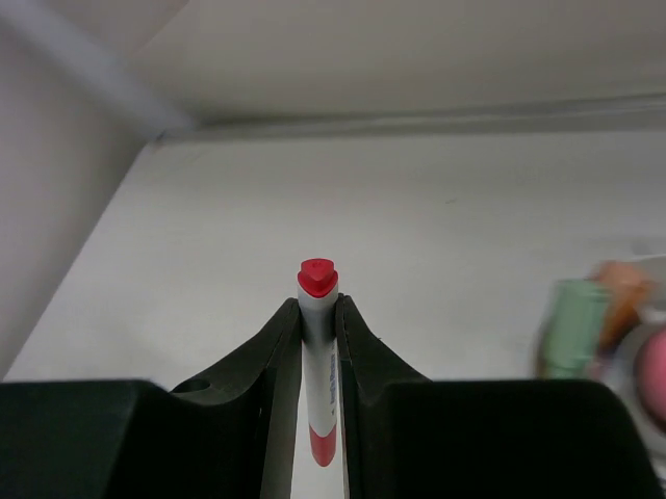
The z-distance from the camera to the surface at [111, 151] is 841 millimeters.
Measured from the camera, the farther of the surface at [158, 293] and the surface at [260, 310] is the surface at [158, 293].
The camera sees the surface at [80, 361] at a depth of 600 millimeters.
